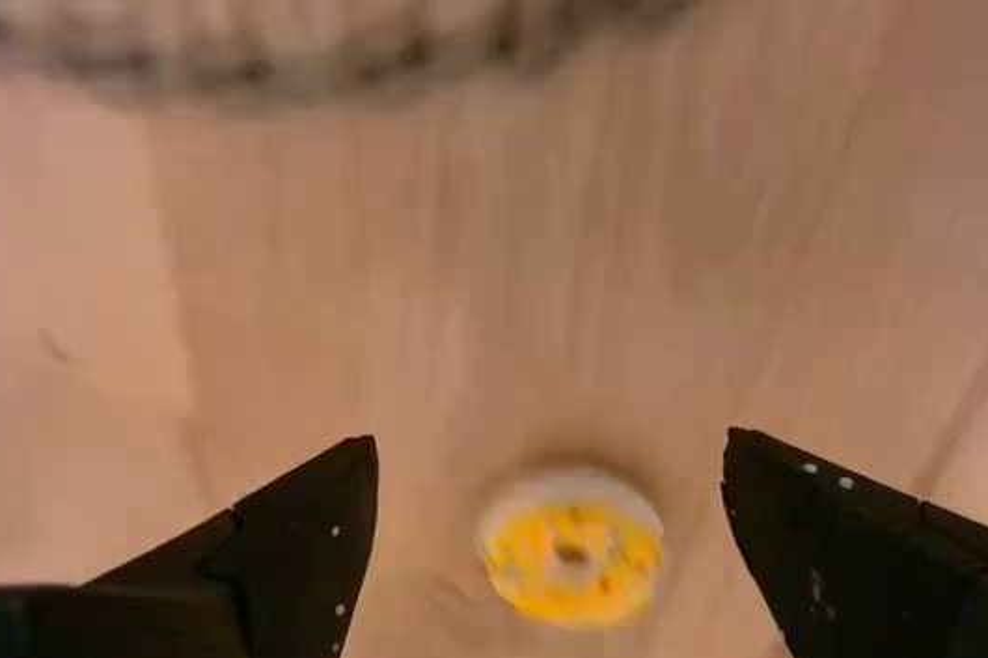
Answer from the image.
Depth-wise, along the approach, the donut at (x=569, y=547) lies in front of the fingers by 4.2 cm.
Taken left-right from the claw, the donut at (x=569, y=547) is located 1.2 cm right.
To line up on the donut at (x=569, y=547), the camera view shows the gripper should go down.
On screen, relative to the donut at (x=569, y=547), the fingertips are higher.
